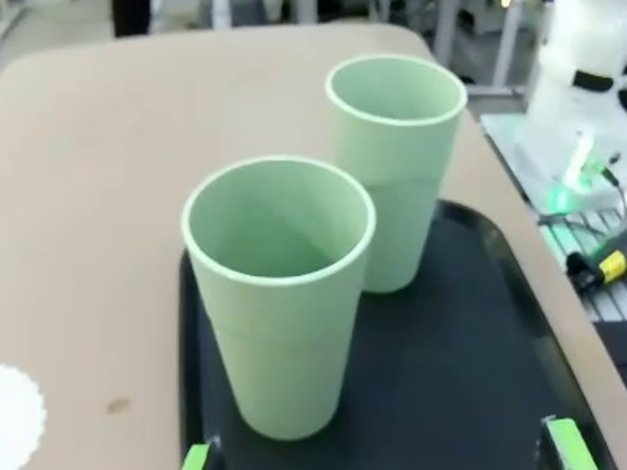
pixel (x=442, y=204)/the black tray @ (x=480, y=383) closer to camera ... black tray @ (x=480, y=383)
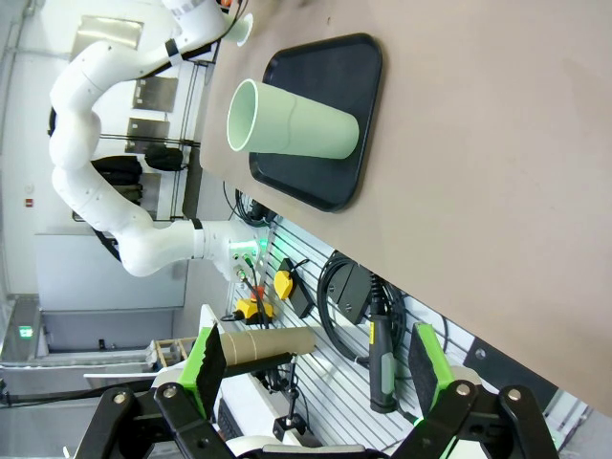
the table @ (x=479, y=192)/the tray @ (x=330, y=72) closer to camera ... table
